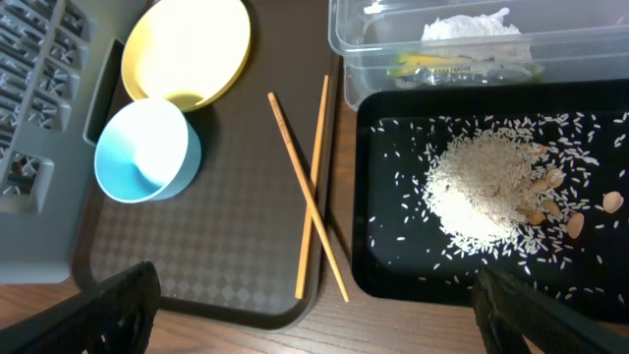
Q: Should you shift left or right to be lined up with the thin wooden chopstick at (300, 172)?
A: left
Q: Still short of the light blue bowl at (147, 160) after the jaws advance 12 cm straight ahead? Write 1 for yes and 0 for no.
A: 1
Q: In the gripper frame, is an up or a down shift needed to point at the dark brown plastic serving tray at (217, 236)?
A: down
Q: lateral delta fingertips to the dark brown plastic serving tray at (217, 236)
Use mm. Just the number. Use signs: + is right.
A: -104
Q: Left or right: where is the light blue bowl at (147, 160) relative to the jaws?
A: left
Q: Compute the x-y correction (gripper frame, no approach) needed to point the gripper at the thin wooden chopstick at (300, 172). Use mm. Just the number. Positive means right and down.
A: (-13, 64)
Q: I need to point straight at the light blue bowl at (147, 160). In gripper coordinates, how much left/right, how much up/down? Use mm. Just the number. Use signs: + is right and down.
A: (-204, 75)
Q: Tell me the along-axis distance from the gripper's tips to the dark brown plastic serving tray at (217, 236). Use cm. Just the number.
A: 21.6
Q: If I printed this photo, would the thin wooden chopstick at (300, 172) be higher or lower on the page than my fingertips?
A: higher
